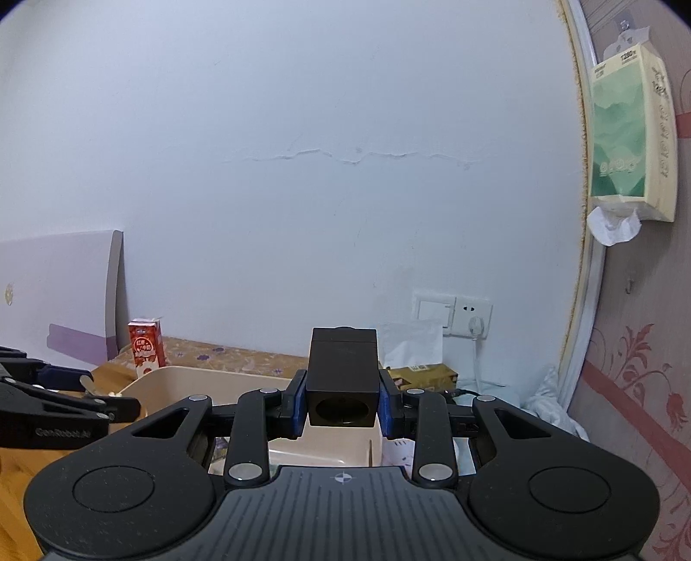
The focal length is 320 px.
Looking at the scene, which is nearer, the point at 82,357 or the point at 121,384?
the point at 121,384

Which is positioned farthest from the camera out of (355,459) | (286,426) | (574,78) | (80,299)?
(80,299)

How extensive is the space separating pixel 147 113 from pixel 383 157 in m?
0.651

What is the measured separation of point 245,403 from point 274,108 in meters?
0.715

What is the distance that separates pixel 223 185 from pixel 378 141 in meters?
0.360

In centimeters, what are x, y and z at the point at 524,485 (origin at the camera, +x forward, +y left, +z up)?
(4.8, -3.5, -3.5)

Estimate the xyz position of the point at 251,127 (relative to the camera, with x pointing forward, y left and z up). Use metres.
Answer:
(0.631, 0.209, 0.397)

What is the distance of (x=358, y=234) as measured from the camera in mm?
664

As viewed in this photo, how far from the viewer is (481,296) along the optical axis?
66.2cm

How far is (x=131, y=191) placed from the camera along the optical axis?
27.63 inches

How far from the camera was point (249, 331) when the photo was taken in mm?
750

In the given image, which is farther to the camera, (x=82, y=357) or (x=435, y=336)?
(x=82, y=357)

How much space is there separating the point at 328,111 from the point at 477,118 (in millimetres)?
321

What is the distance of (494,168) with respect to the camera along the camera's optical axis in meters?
0.590

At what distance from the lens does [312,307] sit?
2.347 feet

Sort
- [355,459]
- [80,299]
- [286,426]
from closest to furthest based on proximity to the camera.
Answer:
[286,426]
[355,459]
[80,299]

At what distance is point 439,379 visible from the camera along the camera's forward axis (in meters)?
0.534

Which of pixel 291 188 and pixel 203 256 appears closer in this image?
pixel 291 188

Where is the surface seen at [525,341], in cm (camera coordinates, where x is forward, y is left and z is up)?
(67.1, -42.6, -9.0)

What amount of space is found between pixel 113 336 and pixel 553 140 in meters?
1.228

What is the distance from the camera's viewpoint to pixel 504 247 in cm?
62.9

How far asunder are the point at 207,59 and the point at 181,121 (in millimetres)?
183

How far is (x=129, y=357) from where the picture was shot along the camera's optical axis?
2.092 ft
